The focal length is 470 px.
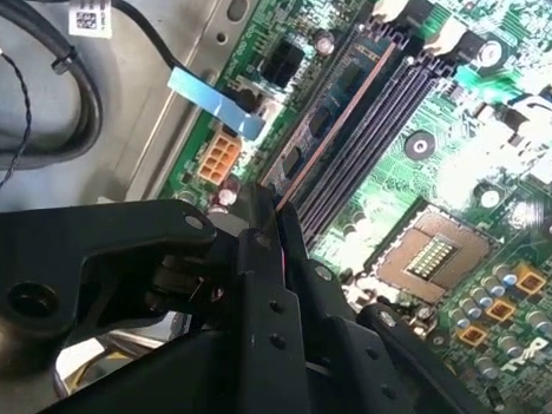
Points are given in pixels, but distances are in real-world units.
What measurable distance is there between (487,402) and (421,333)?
7.3cm

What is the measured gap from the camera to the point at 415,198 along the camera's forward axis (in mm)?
196

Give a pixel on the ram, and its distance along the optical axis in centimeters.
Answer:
[337, 122], 17.2 centimeters

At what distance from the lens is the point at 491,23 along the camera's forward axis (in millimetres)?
166

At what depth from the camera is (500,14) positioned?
165 mm

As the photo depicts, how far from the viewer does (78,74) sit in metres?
0.17

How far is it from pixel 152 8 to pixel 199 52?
0.02m

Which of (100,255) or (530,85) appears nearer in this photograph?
(100,255)

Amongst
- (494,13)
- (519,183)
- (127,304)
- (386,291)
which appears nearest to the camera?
(127,304)

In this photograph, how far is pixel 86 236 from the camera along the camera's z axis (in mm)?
84

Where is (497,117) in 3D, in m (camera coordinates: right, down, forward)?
(0.083, -0.034, 0.181)

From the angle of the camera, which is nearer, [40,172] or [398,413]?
[398,413]

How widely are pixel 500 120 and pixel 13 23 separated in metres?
0.18

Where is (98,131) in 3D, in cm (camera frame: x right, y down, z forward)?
(-7.2, -3.0, 18.5)

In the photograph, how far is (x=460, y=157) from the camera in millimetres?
188

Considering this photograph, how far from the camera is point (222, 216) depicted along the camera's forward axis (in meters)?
0.13

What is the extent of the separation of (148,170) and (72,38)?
5.8 cm

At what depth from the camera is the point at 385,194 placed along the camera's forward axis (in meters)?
0.20
